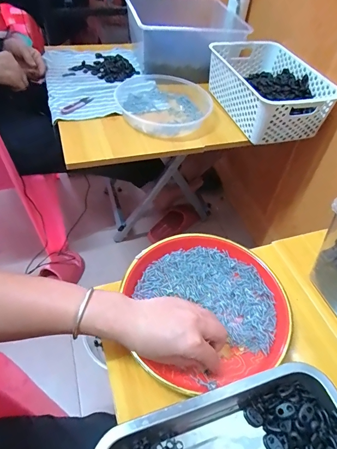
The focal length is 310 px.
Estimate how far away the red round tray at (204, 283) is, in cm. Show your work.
Endpoints: (121, 293), (285, 293)
Actual size ~ 22.4 cm
Size in pixels = 285 - 121 = 164 px
Distance from the camera = focal length * actual size / size in pixels = 310 * 22.4 / 164 = 42.3 cm
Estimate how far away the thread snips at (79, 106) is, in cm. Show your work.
Endpoints: (61, 113), (92, 98)
Actual size ~ 8.6 cm
Size in pixels = sqrt((92 - 61)**2 + (113 - 98)**2) = 34 px
Distance from the camera = focal length * actual size / size in pixels = 310 * 8.6 / 34 = 78.4 cm
